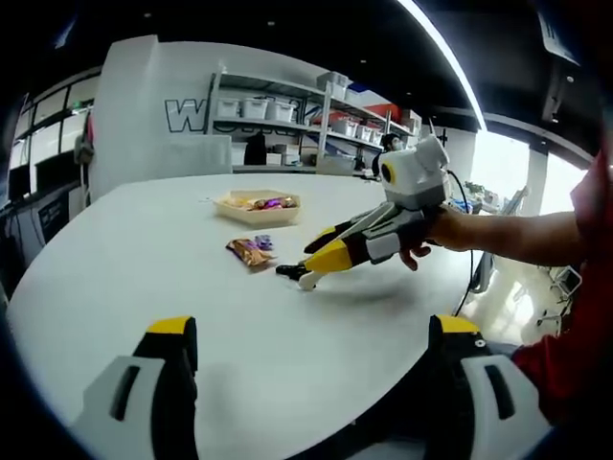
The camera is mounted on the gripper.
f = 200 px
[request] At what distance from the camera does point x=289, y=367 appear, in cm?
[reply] 12.7
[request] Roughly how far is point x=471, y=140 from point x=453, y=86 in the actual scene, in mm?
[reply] 1999
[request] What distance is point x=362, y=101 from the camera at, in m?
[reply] 3.347
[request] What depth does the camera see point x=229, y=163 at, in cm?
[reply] 109.1
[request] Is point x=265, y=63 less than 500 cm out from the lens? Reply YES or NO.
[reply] YES
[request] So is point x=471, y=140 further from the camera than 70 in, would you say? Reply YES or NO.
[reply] YES
